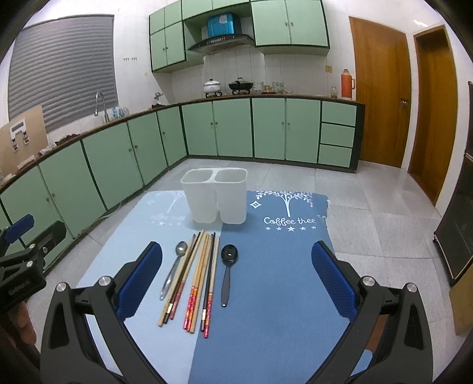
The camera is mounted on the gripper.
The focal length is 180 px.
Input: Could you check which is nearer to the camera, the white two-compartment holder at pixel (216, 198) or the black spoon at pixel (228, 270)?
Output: the black spoon
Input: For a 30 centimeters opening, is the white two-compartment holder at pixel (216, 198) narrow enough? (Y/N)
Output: Y
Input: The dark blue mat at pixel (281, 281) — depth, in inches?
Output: 11.9 inches
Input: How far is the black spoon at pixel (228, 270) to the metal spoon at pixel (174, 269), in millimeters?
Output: 113 millimeters
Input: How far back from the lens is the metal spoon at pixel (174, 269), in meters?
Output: 0.337 meters
